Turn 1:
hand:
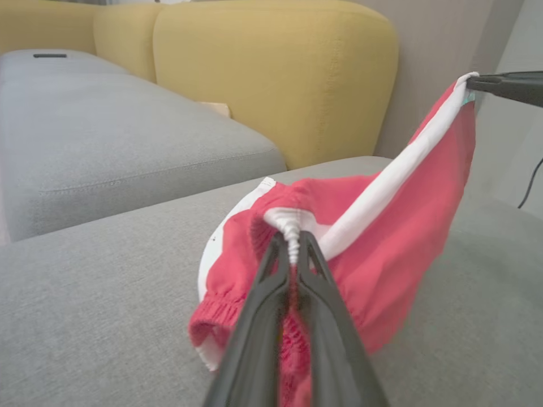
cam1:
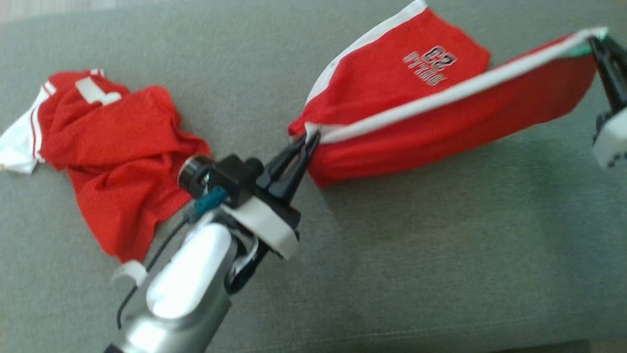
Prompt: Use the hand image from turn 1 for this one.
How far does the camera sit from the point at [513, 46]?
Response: 75.5 centimetres

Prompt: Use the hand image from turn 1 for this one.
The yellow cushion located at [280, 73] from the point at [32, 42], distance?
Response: 228.9 centimetres

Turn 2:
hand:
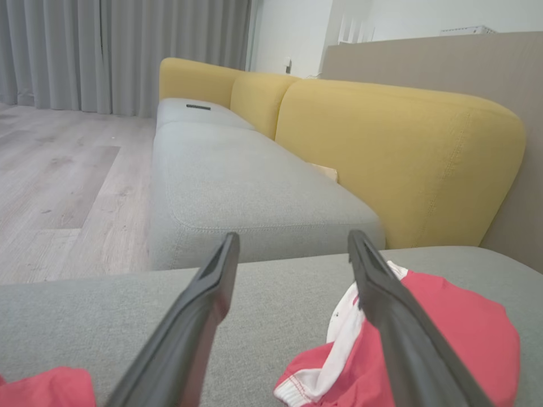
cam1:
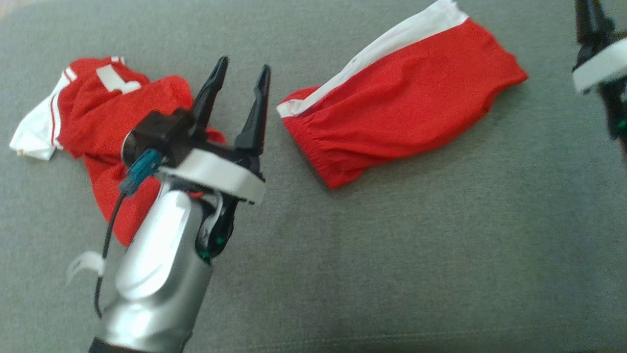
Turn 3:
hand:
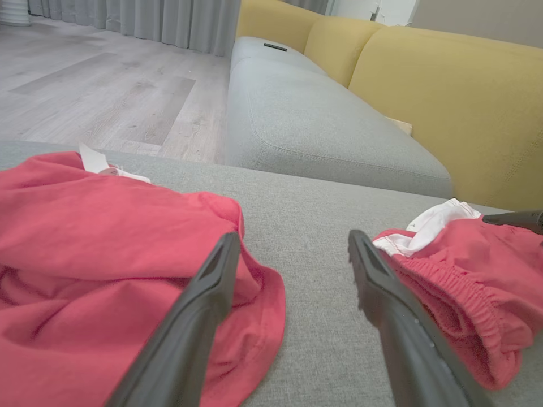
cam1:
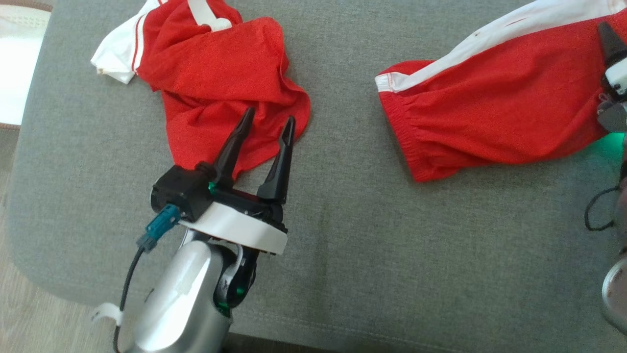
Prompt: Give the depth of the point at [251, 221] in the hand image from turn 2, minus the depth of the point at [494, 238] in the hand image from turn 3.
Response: 34.9 centimetres

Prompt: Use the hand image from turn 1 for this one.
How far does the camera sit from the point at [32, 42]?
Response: 202.5 centimetres

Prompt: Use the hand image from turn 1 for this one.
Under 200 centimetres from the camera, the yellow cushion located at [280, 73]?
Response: Yes

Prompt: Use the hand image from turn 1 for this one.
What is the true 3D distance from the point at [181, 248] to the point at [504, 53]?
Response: 106.3 centimetres

